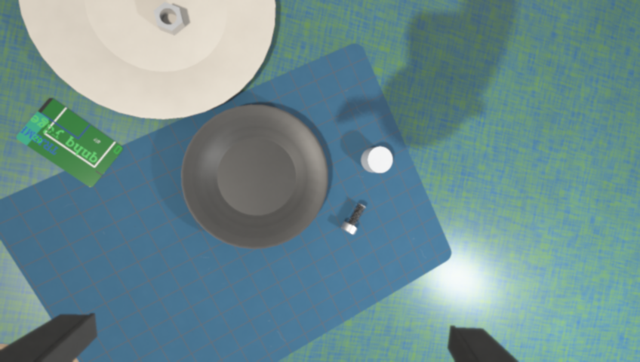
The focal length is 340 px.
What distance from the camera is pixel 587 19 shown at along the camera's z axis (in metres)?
0.478

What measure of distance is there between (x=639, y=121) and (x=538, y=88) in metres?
0.185

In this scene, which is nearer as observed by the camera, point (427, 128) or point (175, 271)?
point (175, 271)

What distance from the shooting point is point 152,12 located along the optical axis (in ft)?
1.182

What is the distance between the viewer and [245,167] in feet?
1.273

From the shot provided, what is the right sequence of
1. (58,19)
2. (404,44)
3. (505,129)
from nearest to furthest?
(58,19) → (404,44) → (505,129)

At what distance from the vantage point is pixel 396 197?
0.432m

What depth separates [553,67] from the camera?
471mm

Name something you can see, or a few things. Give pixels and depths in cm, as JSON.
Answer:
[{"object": "card", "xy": [69, 142], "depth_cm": 35.3}, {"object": "cap", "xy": [376, 160], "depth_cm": 39.8}, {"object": "nut", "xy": [164, 11], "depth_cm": 35.6}, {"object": "plate", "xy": [254, 176], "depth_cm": 39.1}, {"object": "bolt", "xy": [353, 219], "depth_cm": 40.9}]

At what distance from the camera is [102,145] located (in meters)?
0.360

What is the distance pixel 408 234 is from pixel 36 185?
42.3cm

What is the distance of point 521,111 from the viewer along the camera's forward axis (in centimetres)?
46.4

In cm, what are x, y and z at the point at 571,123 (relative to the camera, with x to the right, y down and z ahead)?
(35.9, -8.2, 48.2)

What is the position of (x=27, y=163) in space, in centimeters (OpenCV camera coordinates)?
(-30.1, -1.8, 34.8)

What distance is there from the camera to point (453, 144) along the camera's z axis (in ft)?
1.461

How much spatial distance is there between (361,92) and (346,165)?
3.63 inches

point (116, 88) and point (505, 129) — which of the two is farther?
point (505, 129)

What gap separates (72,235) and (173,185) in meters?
0.114
